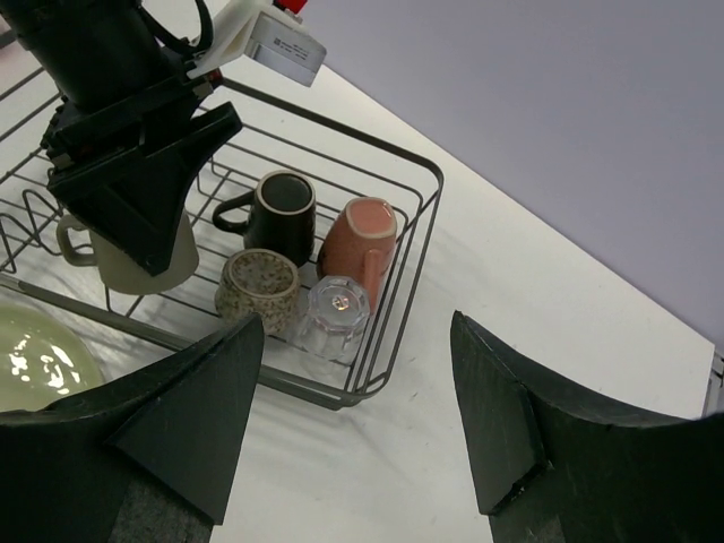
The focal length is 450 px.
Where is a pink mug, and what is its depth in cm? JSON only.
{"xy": [358, 248], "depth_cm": 37.3}
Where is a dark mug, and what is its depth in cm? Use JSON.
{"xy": [279, 223], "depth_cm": 37.5}
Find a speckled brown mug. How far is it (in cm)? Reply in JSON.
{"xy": [260, 279], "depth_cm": 37.0}
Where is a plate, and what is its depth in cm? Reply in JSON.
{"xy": [46, 362], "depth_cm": 35.1}
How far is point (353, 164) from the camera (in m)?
0.564
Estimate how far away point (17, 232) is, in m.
0.401
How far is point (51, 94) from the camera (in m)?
0.503
